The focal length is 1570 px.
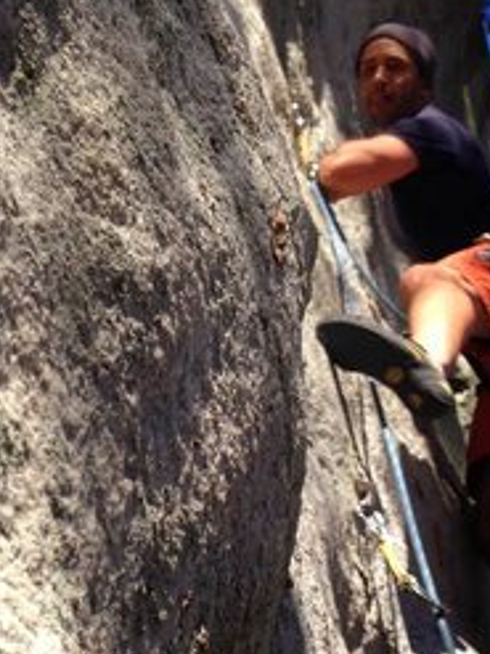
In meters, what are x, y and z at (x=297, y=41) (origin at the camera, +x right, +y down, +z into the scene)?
(0.16, -0.88, 4.92)

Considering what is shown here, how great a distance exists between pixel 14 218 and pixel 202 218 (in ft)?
1.70

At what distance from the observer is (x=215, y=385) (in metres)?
2.07

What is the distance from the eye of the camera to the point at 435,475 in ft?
15.5

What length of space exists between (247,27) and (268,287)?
6.38 ft

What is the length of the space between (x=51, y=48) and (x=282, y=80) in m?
2.66

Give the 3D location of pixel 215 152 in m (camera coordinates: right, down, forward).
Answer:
(-0.04, -0.26, 2.31)

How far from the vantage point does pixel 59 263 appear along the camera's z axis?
1745 millimetres

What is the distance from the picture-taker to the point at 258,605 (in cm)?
216

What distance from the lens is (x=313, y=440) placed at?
364cm

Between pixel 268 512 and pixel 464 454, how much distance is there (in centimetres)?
299

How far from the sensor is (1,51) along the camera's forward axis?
1764 mm

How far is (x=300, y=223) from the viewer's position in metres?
2.77

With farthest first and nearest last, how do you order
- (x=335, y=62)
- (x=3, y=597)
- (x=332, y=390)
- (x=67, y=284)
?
(x=335, y=62) > (x=332, y=390) > (x=67, y=284) > (x=3, y=597)

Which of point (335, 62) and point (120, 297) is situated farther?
point (335, 62)

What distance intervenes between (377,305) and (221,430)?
281 centimetres

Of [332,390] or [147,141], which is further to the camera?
[332,390]

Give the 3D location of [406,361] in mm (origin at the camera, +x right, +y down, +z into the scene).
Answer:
(358, 77, 3525)

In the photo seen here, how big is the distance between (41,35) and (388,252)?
137 inches

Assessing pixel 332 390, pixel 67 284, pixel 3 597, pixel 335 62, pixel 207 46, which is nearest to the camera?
pixel 3 597

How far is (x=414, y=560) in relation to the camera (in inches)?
164

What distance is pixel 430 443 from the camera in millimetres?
4820

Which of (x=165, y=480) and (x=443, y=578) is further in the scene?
(x=443, y=578)
